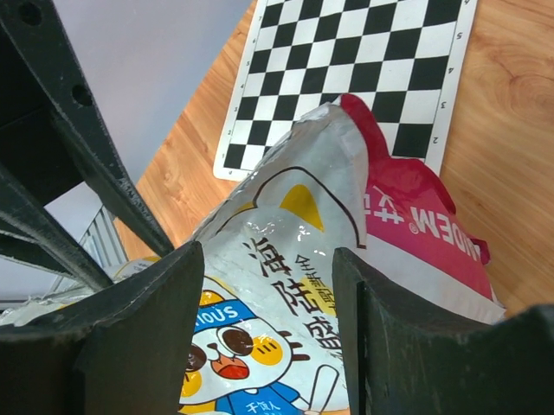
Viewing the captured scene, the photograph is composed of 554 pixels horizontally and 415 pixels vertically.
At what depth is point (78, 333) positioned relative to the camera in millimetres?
62

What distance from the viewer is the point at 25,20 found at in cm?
13.8

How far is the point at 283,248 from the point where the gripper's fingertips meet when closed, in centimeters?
1.6

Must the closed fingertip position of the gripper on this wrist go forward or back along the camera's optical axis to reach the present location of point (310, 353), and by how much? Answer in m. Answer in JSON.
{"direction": "forward", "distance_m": 0.079}

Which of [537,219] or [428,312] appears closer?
[428,312]

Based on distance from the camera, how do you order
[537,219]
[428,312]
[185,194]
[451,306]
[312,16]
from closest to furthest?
1. [428,312]
2. [451,306]
3. [537,219]
4. [312,16]
5. [185,194]

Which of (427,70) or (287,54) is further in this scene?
(287,54)

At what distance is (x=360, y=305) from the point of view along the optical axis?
0.093 meters

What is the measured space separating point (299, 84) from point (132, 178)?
0.428m

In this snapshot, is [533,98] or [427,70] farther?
[427,70]

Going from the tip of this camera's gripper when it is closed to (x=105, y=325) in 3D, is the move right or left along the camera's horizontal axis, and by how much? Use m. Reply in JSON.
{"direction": "left", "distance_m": 0.029}

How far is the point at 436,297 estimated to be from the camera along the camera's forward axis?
0.213m

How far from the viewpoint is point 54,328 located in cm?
7.0

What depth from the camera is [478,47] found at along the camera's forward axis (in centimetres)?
36.2

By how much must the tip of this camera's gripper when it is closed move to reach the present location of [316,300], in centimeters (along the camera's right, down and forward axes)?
(2.4, 2.9, 3.5)

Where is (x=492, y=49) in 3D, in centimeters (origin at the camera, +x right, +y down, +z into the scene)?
(20.9, -15.3, 35.4)

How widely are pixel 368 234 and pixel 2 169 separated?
0.162 meters

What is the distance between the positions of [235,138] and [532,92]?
371mm

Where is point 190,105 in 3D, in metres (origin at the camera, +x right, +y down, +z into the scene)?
(-0.149, -0.177, 0.644)

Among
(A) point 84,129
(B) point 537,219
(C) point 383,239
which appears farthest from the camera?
(B) point 537,219

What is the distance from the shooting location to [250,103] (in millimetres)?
550

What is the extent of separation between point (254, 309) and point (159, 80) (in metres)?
0.551

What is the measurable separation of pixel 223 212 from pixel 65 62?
87 millimetres

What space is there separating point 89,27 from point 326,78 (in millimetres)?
361

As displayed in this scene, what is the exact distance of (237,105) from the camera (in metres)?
0.568

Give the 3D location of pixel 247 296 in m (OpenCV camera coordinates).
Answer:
(-0.017, 0.052, 0.218)

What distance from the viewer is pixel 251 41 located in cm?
57.4
